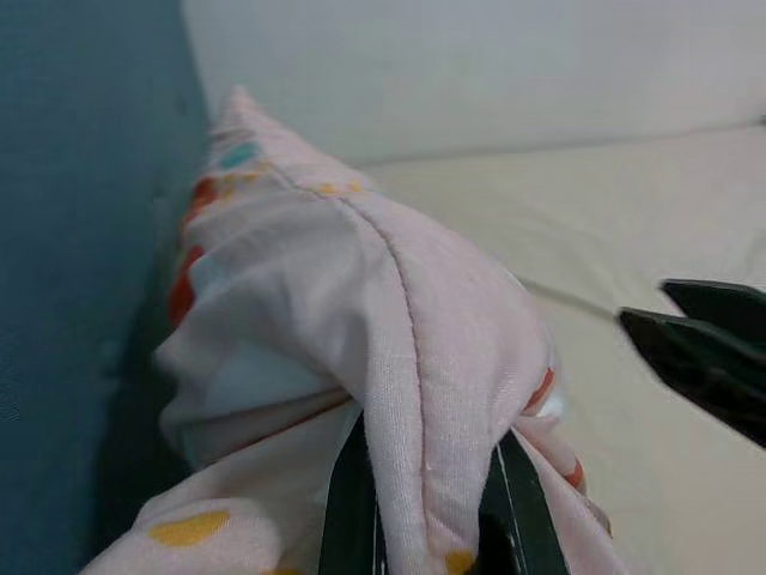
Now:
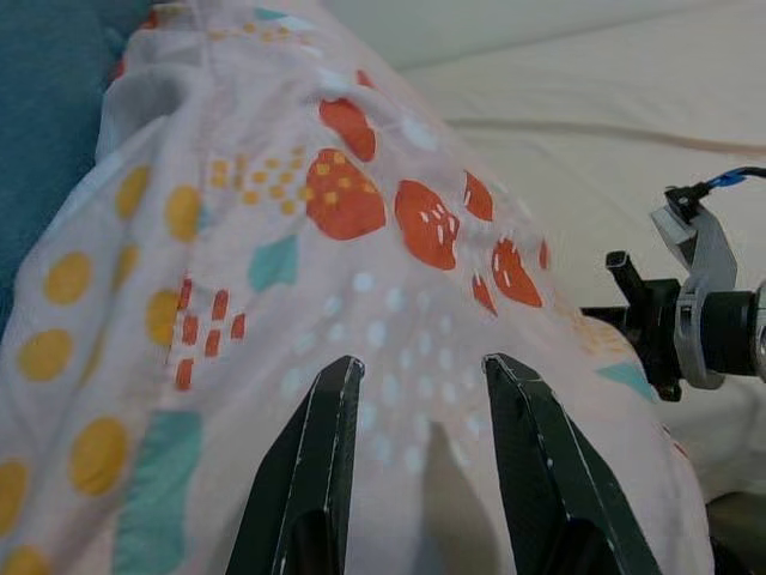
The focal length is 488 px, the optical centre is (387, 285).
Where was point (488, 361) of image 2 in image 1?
on the gripper
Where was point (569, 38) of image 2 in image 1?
[533, 146]
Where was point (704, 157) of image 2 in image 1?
hidden
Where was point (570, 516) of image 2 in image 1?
on the gripper
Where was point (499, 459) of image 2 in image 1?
on the gripper
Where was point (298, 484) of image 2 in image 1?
on the gripper
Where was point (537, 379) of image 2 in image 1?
on the gripper
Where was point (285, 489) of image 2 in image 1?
on the gripper
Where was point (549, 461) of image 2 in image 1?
on the gripper
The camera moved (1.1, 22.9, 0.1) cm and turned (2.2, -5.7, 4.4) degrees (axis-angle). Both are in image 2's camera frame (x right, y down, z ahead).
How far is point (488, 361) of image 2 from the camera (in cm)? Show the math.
Same point in image 1: it moves with the camera, so can't triangulate
Depth: about 11.2 cm
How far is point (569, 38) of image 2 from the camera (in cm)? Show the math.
Same point in image 1: (533, 146)
Lens distortion: small
Without the rotation = (533, 146) rotated by (-2.2, 5.7, -4.4) degrees = (575, 149)
Disparity in y = 149 - 38 = 111 px
Pixels from centre = 149 - 285 = -136 px
Depth = (focal length * move down - pixels from centre * move ahead) / disparity = (488 * 22.9 - (-136) * 0.1) / 111 = (11175.2 - (-13.6)) / 111 = 11188.8 / 111 = 100.8 cm
